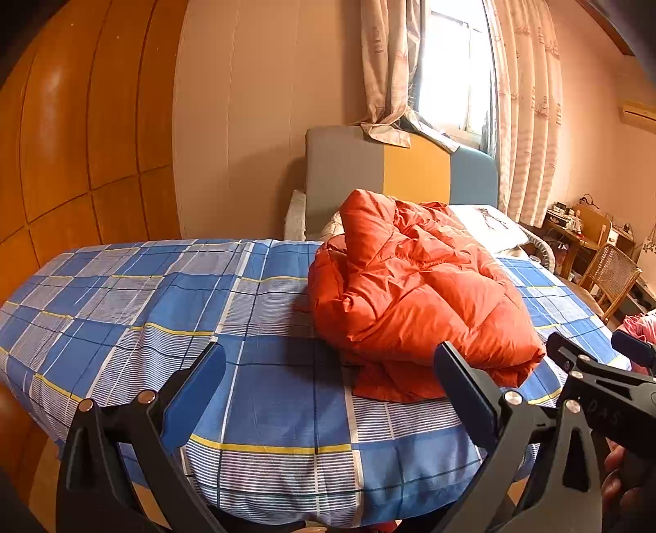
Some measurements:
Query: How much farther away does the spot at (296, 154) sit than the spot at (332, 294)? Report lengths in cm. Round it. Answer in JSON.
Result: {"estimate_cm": 112}
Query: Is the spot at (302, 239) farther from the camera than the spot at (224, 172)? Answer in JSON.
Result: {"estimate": false}
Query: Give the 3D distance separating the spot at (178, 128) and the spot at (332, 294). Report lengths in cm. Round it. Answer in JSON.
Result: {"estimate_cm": 170}
